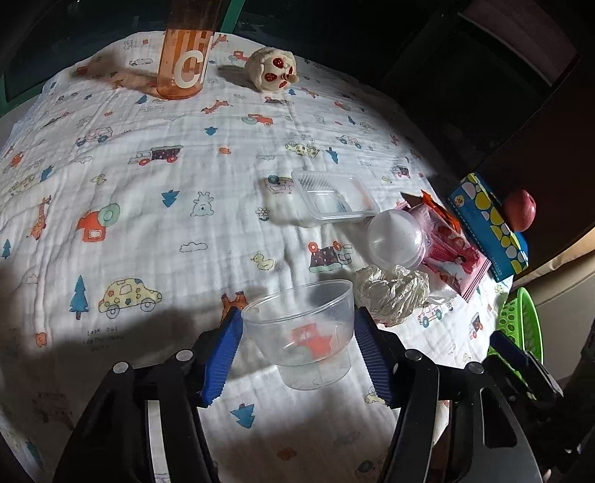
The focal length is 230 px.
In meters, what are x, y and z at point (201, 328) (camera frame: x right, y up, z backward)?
(-0.064, -0.058, -0.136)

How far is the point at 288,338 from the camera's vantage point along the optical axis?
0.332 ft

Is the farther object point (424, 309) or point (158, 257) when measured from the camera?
point (424, 309)

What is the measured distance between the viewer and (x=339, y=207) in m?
0.249

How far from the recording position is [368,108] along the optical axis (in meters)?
0.508

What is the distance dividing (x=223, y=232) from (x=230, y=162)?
0.086 metres

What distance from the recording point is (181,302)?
14.0 cm

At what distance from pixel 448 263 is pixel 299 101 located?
1.178 ft

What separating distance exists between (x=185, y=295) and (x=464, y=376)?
164 mm

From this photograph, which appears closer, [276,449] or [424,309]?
[276,449]

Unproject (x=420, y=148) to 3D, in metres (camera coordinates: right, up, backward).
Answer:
(0.323, 0.248, -0.510)

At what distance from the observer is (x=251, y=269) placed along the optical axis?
0.567ft

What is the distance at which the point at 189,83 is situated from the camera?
237mm

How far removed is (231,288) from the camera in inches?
6.25

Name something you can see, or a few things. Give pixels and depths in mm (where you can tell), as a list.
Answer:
- clear dome lid (396,238)
- clear plastic cup (303,337)
- clear tray (333,199)
- crumpled white paper ball (391,294): 155 mm

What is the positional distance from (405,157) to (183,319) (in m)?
0.463

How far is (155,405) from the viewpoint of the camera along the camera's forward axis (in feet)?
0.308

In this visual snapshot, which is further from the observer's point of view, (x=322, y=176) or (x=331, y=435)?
(x=322, y=176)
